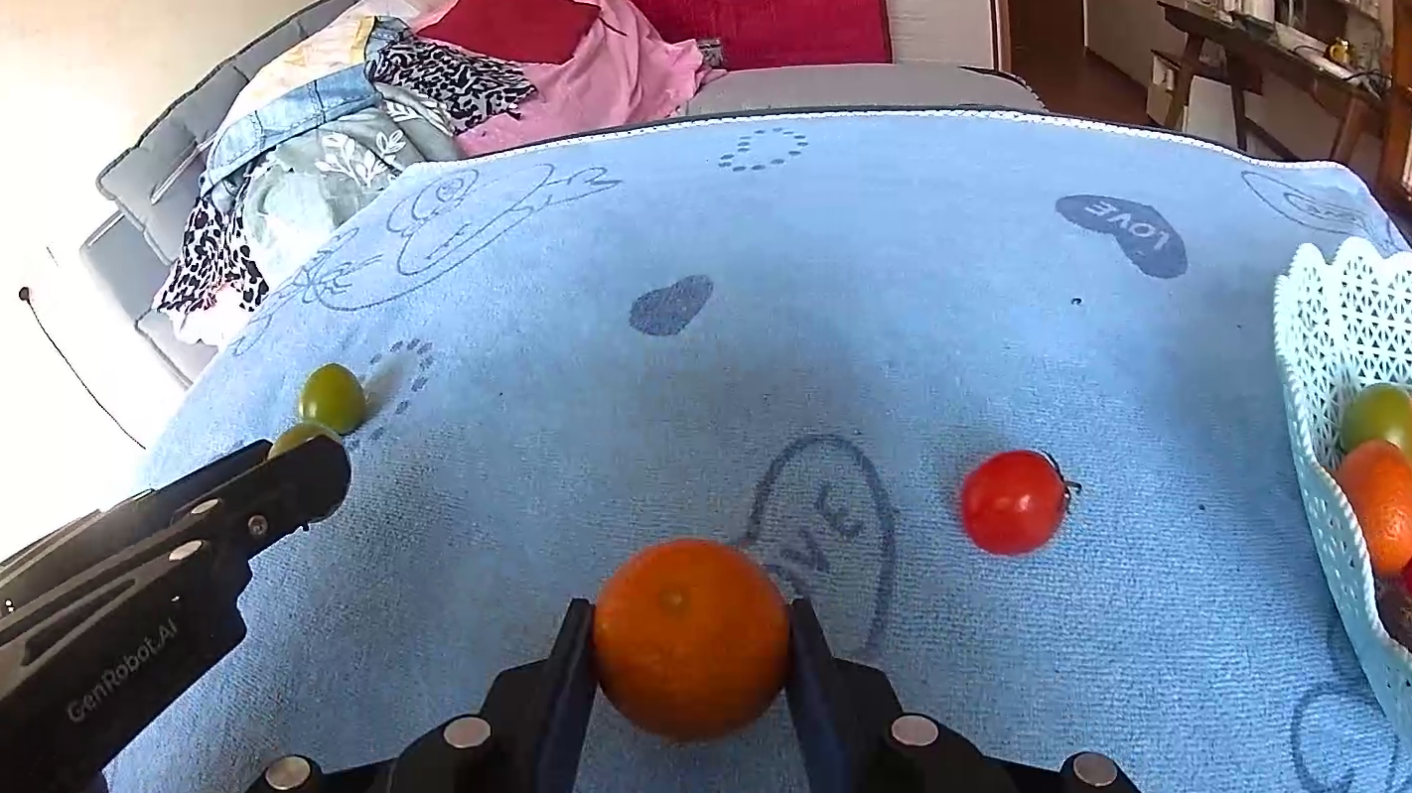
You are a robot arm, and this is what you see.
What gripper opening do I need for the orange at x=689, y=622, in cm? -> Approximately 3.5cm
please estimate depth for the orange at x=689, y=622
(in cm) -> Approximately 10.2cm
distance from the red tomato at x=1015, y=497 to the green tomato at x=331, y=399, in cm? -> Approximately 24.0cm
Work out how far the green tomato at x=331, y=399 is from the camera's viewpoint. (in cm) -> Approximately 21.7cm
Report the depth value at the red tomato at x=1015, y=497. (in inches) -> Approximately 5.0in
